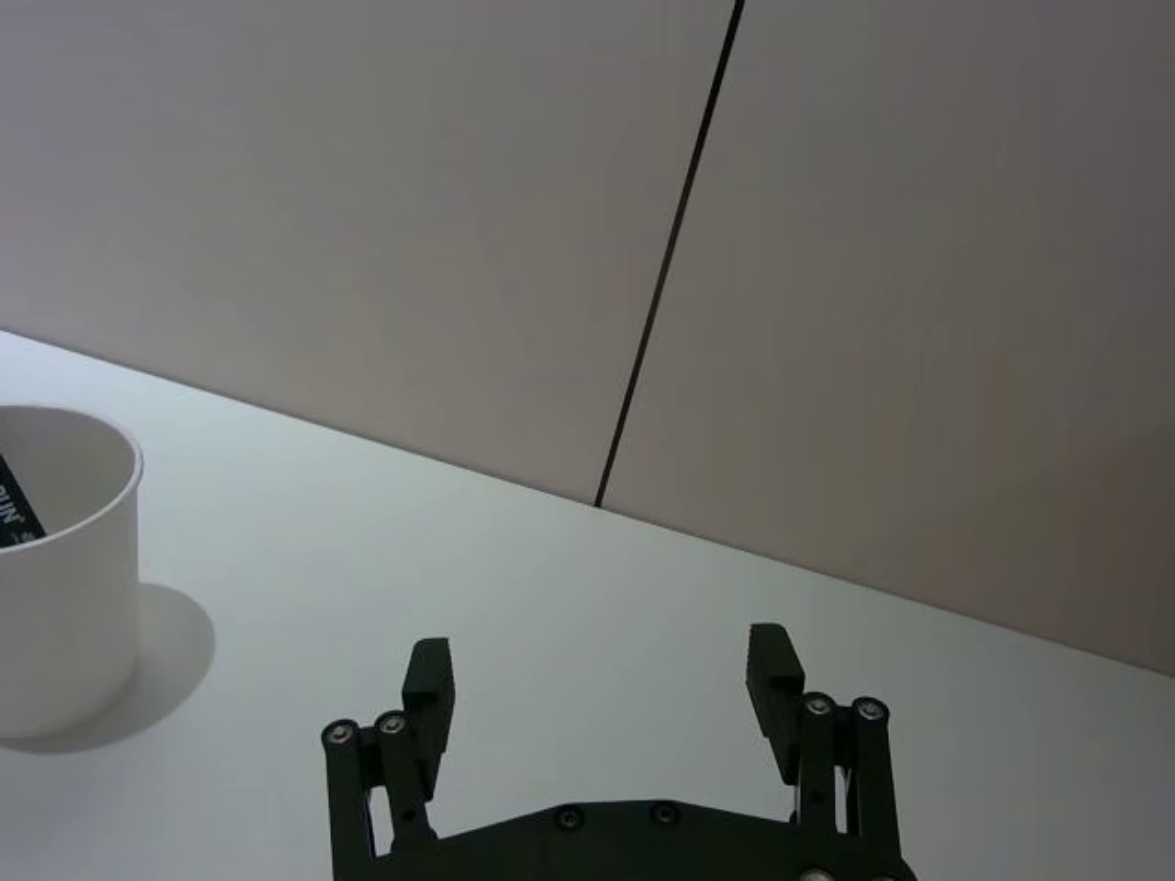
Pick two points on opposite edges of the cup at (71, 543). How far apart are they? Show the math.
True size ≈ 12.9 cm
Edge pixels: (71, 412), (71, 725)
Size in the image = 725 - 412 = 313 px
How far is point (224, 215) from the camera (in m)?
0.43
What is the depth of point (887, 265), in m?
0.37
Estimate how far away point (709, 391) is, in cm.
43.3
